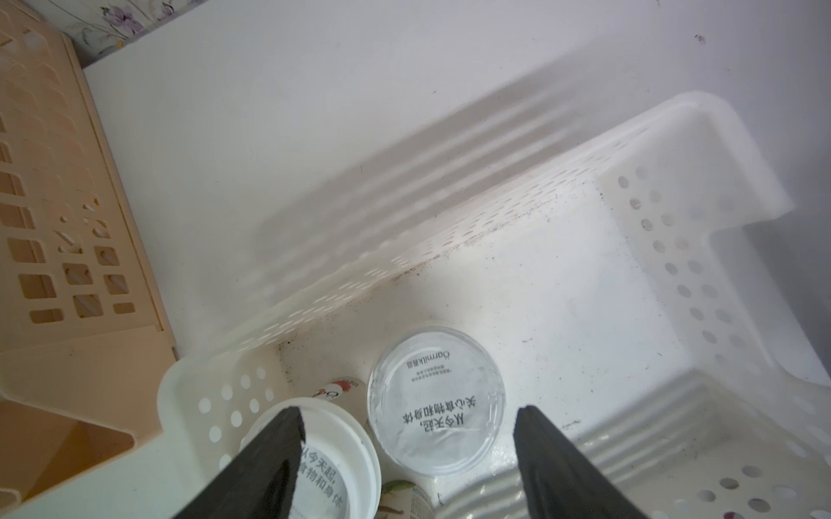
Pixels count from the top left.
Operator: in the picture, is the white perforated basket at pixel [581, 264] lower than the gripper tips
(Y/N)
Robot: N.
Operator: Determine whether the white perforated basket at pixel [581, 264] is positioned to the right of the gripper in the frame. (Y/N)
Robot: Y.
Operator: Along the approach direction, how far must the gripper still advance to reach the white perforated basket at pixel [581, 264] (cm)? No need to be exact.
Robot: Approximately 12 cm.
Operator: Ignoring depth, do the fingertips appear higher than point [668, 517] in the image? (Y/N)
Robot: Y.
